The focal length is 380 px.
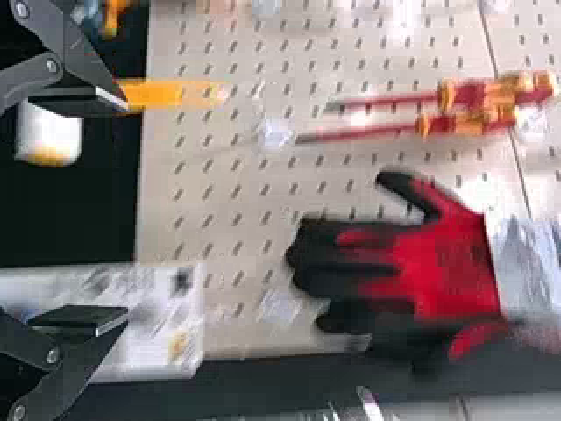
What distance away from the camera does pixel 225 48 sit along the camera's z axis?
17.21 inches

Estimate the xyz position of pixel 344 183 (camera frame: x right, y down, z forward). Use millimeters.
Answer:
(66, -28, 391)

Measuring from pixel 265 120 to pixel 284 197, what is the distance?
0.09 m

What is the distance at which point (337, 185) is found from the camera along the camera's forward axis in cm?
39.1

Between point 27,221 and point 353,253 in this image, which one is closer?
point 353,253

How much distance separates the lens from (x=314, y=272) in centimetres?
23.5

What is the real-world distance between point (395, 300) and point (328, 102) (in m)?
0.26

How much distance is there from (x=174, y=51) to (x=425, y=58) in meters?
0.29

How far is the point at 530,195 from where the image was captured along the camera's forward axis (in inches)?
15.11

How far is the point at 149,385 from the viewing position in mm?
406

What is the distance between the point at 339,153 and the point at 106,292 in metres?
0.25

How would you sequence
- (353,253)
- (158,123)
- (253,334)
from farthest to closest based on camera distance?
(158,123) > (253,334) > (353,253)

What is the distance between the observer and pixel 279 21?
1.470 ft

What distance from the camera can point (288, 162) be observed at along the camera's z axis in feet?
1.30

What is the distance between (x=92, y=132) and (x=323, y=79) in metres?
0.28

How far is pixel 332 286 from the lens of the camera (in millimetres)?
232

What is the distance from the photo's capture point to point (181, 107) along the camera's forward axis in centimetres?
41.4

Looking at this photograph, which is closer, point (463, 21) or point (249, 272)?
point (249, 272)

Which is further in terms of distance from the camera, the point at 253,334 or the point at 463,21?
the point at 463,21

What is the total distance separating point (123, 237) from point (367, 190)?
0.27 metres

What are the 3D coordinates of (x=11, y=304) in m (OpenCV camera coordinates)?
(-0.194, 0.068, 0.279)

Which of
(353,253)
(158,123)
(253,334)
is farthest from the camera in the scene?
(158,123)

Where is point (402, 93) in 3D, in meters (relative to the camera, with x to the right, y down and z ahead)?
(0.137, -0.131, 0.420)
